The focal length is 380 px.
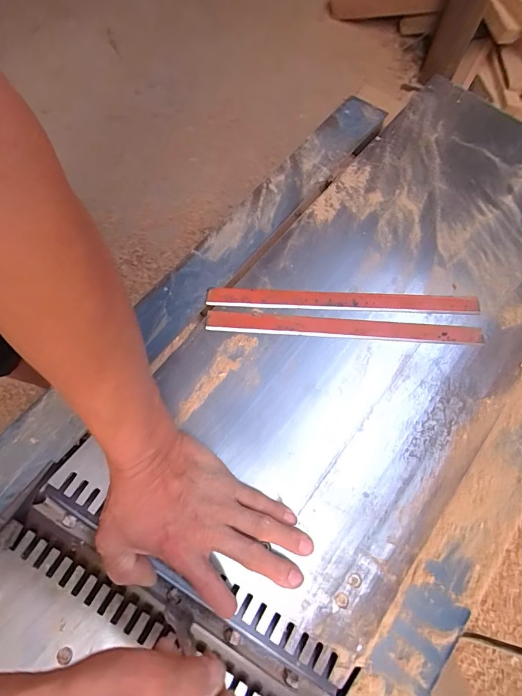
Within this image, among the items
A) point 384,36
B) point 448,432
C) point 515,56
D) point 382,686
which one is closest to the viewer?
point 382,686

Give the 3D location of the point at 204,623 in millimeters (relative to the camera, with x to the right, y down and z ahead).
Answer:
(-49, 242, 329)

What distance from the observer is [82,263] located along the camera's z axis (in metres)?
0.20

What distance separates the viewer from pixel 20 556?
13.18 inches

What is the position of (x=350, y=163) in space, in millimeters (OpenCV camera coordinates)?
(120, -247, 507)

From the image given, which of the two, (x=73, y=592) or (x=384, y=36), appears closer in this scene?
(x=73, y=592)

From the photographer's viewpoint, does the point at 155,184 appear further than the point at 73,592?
Yes

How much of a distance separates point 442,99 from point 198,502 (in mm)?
627

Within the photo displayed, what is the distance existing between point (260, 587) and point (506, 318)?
381 mm

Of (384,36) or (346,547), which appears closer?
(346,547)

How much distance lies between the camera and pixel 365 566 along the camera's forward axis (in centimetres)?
33.8

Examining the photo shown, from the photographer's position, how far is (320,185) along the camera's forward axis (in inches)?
19.25

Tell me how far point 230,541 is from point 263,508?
0.131ft

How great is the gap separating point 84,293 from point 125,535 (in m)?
0.20

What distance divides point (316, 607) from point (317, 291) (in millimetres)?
309

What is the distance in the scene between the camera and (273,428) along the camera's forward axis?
0.38 metres

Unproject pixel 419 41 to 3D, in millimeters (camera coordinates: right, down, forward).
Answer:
(679, -1312, 1629)

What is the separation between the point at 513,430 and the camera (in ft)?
1.26

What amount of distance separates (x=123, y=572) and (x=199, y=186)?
1502 millimetres

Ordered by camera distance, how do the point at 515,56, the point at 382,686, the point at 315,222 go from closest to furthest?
the point at 382,686 < the point at 315,222 < the point at 515,56

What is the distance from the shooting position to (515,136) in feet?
1.66

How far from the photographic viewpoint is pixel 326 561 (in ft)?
1.11

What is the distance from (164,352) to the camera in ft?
1.32
